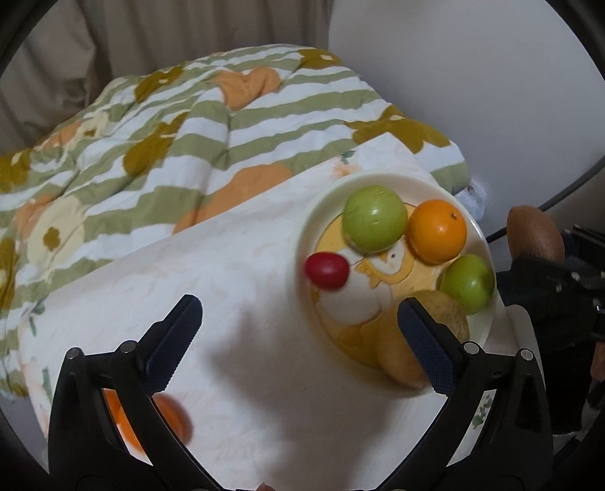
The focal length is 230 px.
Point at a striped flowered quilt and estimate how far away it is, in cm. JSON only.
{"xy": [173, 147], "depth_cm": 40.6}
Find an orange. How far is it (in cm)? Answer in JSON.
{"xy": [435, 232], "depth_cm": 16.5}
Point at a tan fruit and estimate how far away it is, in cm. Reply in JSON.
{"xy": [396, 357], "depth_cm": 11.7}
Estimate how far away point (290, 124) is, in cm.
54.2
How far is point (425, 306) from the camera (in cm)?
12.3
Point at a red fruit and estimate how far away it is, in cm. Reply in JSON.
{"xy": [326, 270], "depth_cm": 16.5}
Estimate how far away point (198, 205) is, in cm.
39.7
